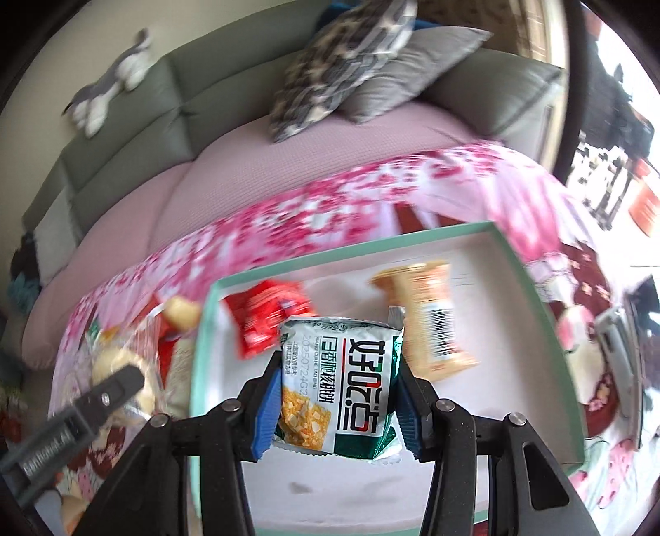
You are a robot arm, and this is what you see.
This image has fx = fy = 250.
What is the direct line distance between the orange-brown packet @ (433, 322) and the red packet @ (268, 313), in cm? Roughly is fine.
12 centimeters

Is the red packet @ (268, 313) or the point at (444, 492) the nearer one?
the point at (444, 492)

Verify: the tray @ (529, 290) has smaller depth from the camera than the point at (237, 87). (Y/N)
Y

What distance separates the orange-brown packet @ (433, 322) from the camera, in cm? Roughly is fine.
16 centimeters

